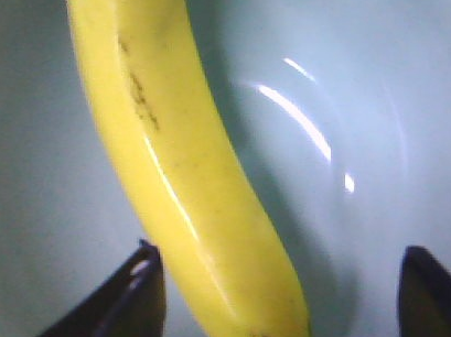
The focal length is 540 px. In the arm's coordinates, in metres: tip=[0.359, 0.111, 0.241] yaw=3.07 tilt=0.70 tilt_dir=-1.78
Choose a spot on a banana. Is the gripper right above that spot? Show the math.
Banana: pixel (195, 203)
Going straight down, the gripper lands at: (264, 297)
Error right in the picture ≈ -0.023 m
Error up in the picture ≈ 0.030 m
Picture right, in the arm's axes = (cos(yaw), sin(yaw)) = (cos(3.07), sin(3.07)) = (-0.997, 0.072)
Picture up, in the arm's axes = (-sin(yaw), cos(yaw)) = (-0.072, -0.997)
Move = error right × picture right + error up × picture up = -0.023 × (-0.997, 0.072) + 0.030 × (-0.072, -0.997) = (0.021, -0.032) m
Target = tip + move = (0.359, 0.111) + (0.021, -0.032) = (0.380, 0.079) m
Length of the move = √(0.021² + (-0.032)²) = 0.038 m
Lined up (within 0.02 m)? 0.038 ≥ 0.02, so no
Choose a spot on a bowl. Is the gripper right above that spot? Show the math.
Bowl: pixel (364, 79)
Going straight down, the gripper lands at: (264, 297)
Error right in the picture ≈ 0.044 m
Error up in the picture ≈ 0.086 m
Picture right, in the arm's axes = (cos(yaw), sin(yaw)) = (cos(3.07), sin(3.07)) = (-0.997, 0.072)
Picture up, in the arm's axes = (-sin(yaw), cos(yaw)) = (-0.072, -0.997)
Move = error right × picture right + error up × picture up = 0.044 × (-0.997, 0.072) + 0.086 × (-0.072, -0.997) = (-0.050, -0.083) m
Target = tip + move = (0.359, 0.111) + (-0.050, -0.083) = (0.309, 0.028) m
Length of the move = √((-0.050)² + (-0.083)²) = 0.097 m
Lined up (within 0.02 m)? 0.097 ≥ 0.02, so no
